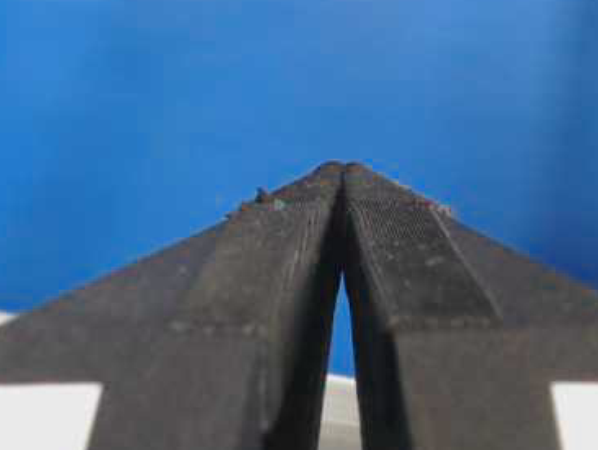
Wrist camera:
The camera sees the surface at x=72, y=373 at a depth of 7.2 centimetres.
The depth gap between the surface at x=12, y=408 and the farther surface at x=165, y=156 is 19.7 centimetres.
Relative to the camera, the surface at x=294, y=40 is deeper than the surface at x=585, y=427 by 21.8 centimetres.
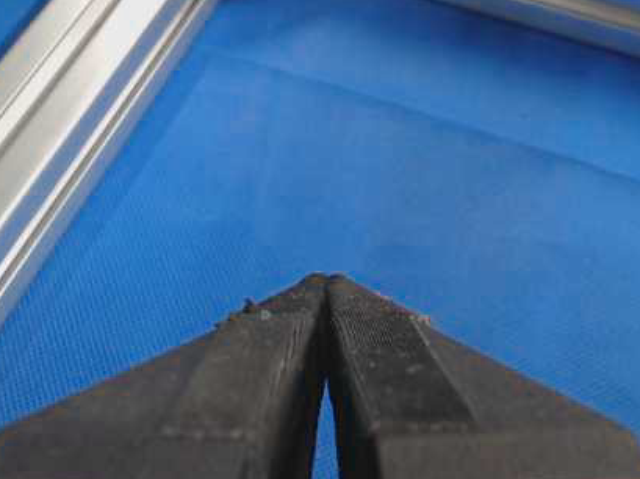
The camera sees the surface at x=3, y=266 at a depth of 24.1 centimetres.
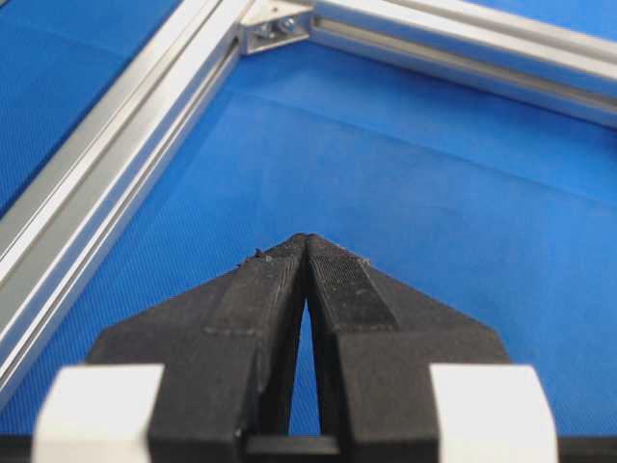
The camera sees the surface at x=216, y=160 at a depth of 27.7 centimetres.
